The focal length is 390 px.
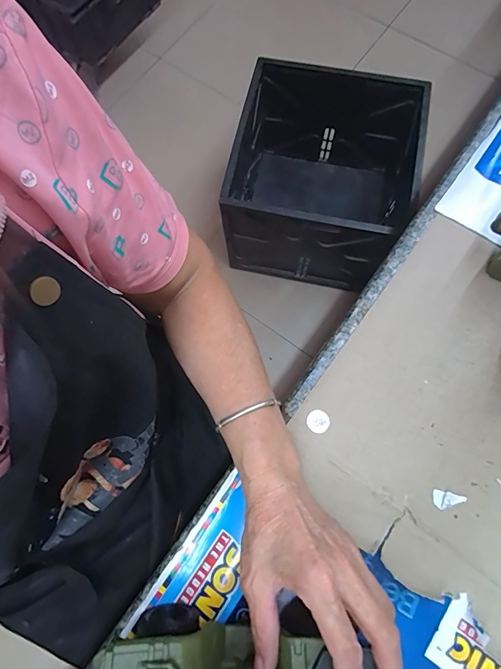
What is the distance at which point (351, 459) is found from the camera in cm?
34.7

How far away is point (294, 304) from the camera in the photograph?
1133 millimetres

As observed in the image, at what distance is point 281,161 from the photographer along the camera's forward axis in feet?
4.01

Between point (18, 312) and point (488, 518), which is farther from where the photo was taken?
point (488, 518)

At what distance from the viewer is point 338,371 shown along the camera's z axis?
37.3cm

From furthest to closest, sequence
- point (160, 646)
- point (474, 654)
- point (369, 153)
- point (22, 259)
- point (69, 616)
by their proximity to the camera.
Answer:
point (369, 153) → point (69, 616) → point (474, 654) → point (160, 646) → point (22, 259)

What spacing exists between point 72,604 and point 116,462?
205 millimetres

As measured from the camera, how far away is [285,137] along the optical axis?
3.936 feet

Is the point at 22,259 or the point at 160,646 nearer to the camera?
the point at 22,259

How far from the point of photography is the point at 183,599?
0.32 metres

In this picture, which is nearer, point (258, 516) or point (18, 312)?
point (18, 312)

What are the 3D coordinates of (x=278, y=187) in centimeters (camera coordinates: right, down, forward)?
(8.7, -45.4, 120.0)

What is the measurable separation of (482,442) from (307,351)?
0.74 m

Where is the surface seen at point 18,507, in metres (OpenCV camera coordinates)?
(-0.112, 0.084, 0.188)

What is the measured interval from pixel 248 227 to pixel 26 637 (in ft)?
2.69

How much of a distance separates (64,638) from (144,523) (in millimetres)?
141

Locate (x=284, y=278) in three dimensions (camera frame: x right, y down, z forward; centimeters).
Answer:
(10.2, -16.5, 115.5)

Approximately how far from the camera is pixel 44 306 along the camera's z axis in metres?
0.21

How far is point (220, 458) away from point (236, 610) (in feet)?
0.59

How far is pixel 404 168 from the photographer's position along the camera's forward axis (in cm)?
103.5

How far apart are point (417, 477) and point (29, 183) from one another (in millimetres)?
356

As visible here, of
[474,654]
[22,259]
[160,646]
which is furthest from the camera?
[474,654]

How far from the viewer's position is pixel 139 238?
276 millimetres
